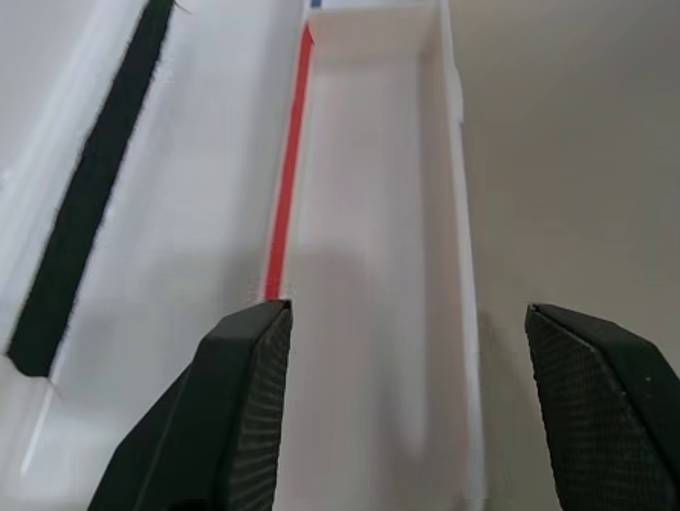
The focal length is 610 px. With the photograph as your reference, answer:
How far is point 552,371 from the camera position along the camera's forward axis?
0.299ft

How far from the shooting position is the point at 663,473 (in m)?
0.06

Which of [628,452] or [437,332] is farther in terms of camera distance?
[437,332]

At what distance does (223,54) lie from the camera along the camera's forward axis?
0.20 m

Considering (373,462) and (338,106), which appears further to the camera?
(338,106)

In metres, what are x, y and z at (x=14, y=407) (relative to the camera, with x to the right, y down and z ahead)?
(-0.070, 0.033, 0.130)

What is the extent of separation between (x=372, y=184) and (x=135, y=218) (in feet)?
0.21

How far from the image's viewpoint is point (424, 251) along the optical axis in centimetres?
14.7

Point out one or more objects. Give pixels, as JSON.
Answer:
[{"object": "beige table", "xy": [644, 49]}]

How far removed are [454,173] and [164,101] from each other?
0.327 ft

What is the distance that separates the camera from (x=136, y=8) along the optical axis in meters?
0.19

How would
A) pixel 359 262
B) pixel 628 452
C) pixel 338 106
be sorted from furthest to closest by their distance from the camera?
pixel 338 106 > pixel 359 262 > pixel 628 452

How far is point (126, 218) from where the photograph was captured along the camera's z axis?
16.4cm

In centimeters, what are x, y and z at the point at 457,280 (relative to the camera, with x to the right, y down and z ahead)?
(2.6, 0.6, 12.9)

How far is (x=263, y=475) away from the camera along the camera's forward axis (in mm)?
72

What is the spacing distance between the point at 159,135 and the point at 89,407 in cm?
8.4

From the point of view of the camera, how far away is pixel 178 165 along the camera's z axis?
174 mm

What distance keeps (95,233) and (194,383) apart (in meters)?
0.10
